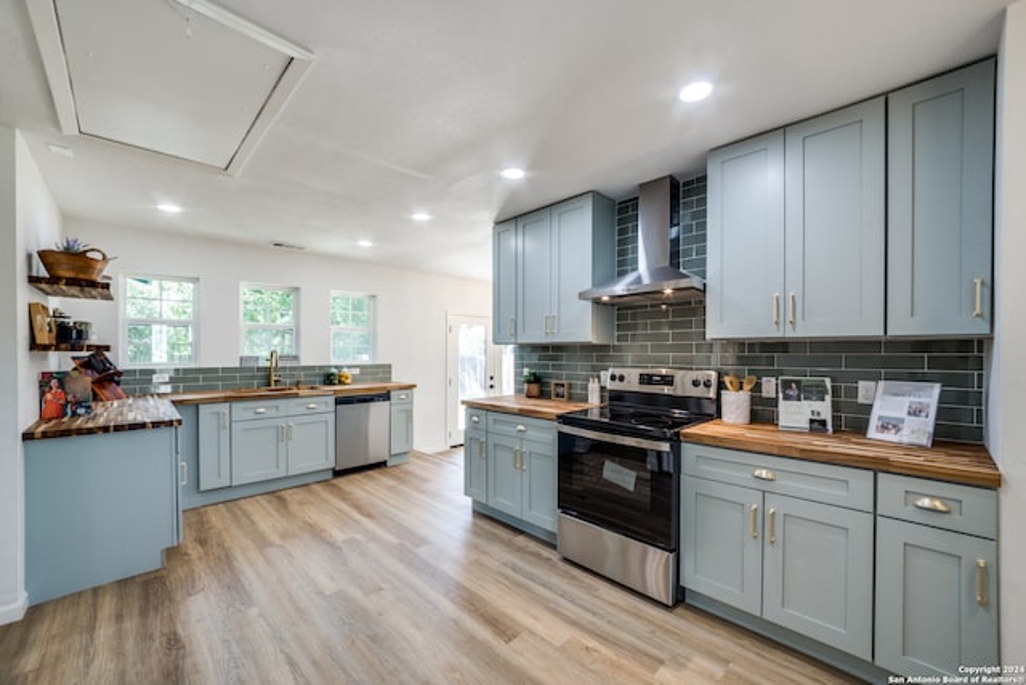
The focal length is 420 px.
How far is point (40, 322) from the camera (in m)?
2.371
